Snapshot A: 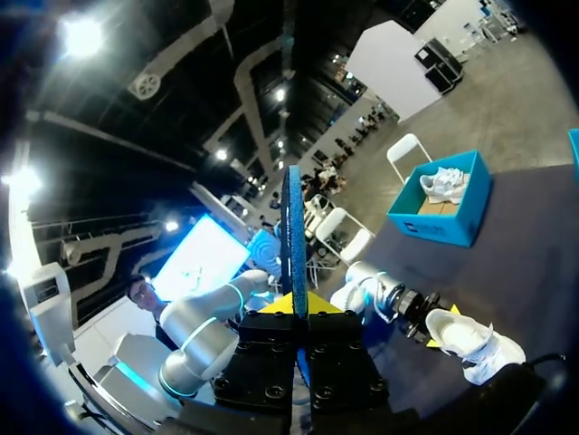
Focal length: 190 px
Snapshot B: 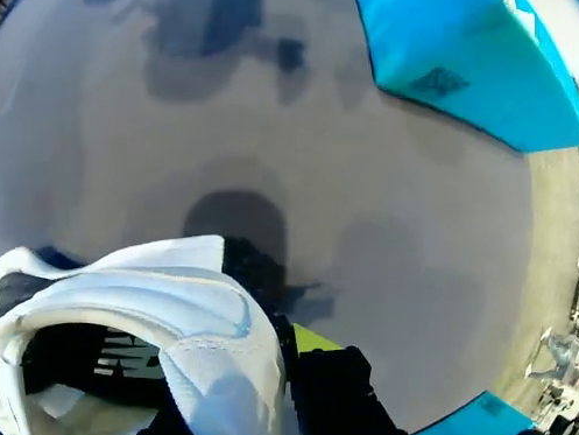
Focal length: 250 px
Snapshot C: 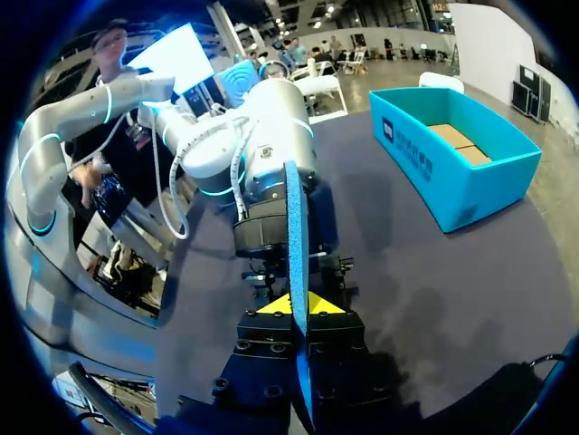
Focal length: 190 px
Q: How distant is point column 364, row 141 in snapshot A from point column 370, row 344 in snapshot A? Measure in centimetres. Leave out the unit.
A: 735.8
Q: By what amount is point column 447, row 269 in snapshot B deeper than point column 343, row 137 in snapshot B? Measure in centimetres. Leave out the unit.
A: 2.7
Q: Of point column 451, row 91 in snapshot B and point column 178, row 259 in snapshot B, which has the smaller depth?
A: point column 178, row 259 in snapshot B
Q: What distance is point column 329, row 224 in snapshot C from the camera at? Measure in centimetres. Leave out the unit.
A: 35.4
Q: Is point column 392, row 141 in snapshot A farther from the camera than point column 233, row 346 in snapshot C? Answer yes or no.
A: yes
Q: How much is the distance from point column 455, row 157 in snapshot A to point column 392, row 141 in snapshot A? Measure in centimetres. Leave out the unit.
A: 511.9
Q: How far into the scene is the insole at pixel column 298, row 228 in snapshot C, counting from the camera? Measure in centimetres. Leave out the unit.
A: 10.1
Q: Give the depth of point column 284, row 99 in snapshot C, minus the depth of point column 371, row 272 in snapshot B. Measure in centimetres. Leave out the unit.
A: 4.5
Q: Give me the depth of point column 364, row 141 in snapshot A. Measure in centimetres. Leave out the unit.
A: 657.3
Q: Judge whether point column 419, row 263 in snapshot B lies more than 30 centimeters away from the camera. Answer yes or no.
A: no
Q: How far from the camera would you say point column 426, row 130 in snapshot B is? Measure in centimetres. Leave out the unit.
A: 19.3
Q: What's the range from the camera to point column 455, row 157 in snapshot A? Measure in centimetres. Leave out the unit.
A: 50.6
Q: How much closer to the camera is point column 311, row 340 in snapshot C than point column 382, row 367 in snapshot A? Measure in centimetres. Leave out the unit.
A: 32.3
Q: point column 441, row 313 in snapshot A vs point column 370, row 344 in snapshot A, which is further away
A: point column 370, row 344 in snapshot A
